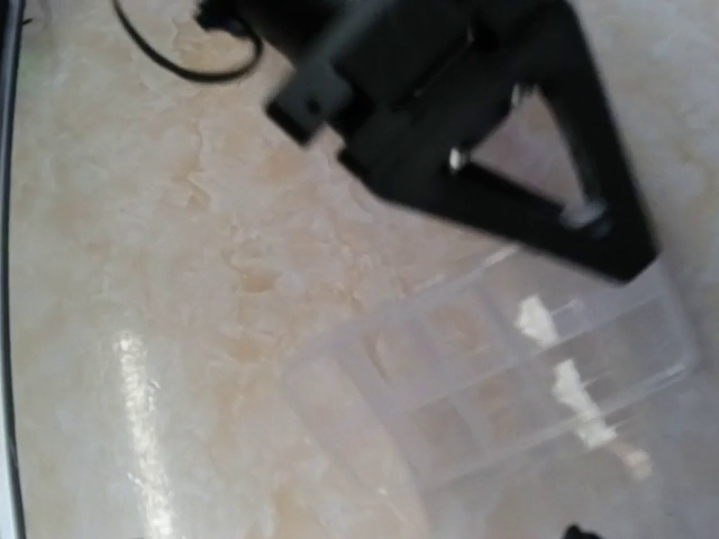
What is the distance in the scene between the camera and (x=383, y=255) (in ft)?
0.98

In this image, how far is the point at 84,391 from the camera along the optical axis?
27.2 cm

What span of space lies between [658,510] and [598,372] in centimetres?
7.3

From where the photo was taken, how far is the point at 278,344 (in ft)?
0.92

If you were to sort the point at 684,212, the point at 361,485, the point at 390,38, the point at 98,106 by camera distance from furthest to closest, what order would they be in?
the point at 98,106, the point at 684,212, the point at 361,485, the point at 390,38

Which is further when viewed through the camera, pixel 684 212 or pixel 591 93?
pixel 684 212

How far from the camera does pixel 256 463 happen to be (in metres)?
0.26

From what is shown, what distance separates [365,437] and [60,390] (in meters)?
0.16

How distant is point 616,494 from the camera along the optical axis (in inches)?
9.55

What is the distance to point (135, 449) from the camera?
0.26 m

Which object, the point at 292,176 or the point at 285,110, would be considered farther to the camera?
the point at 292,176

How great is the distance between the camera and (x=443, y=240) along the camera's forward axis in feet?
0.99

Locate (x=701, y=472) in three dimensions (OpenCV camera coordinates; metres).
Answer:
(0.169, 0.098, 0.244)

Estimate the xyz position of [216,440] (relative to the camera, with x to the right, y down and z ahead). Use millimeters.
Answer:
(-65, 81, 261)

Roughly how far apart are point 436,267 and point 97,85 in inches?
10.09

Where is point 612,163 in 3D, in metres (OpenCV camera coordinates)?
(0.066, -0.027, 0.138)

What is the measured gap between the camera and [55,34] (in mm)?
383

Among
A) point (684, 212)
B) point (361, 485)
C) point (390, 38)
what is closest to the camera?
point (390, 38)

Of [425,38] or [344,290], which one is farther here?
[344,290]

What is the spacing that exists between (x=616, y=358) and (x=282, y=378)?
0.17 metres

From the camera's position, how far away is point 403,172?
0.439 feet

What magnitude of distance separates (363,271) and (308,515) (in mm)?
123

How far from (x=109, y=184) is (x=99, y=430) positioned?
14.4 centimetres
